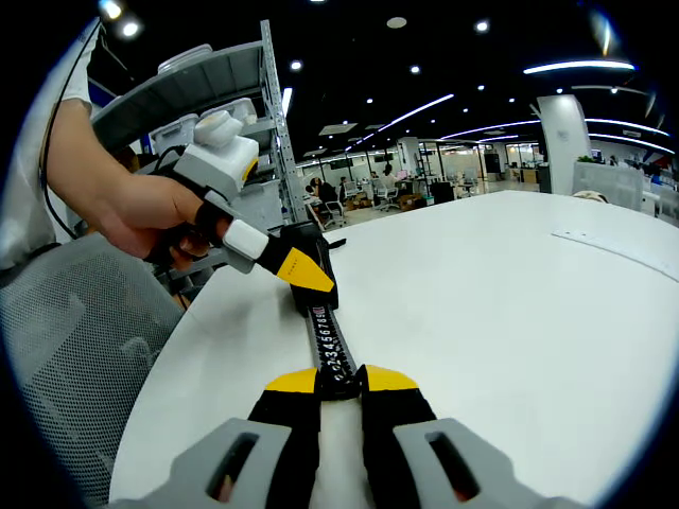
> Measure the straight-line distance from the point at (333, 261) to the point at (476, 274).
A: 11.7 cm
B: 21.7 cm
B
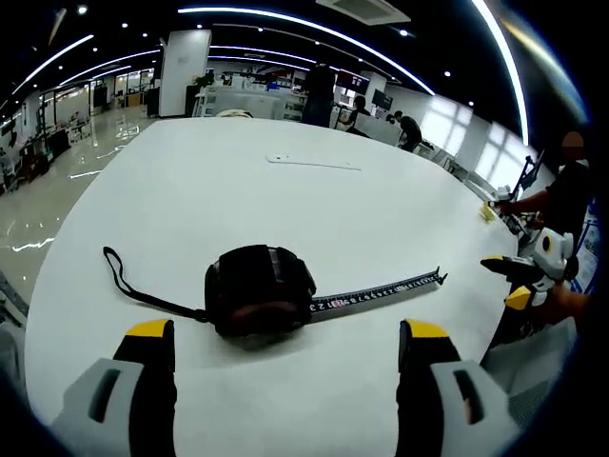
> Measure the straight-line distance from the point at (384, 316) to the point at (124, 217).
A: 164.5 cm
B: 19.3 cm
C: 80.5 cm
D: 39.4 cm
D
